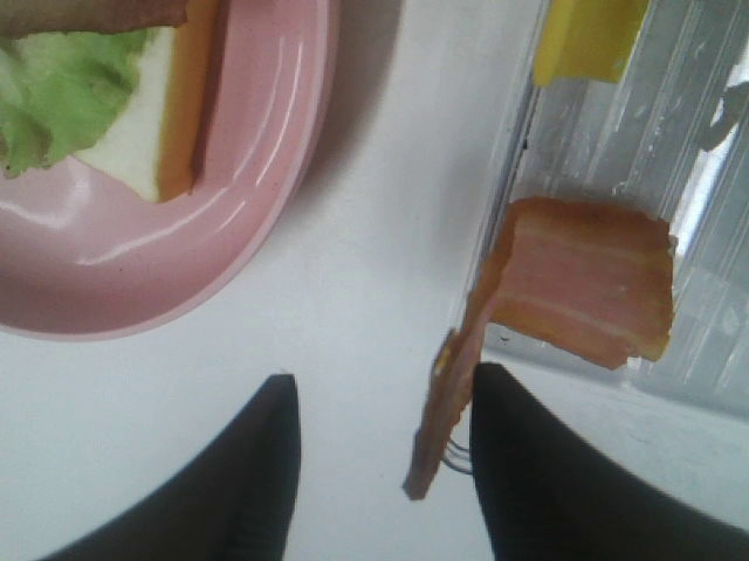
Q: If x were measured rightward from the left edge, which of the white bread slice at (146,149) and the image centre would have the higher x, the object or the centre?
A: the centre
B: the object
A: A
Q: Sweeping right in the camera image, does the gripper travel toward or away from the white bread slice at (146,149)?
A: away from
B: toward
A: A
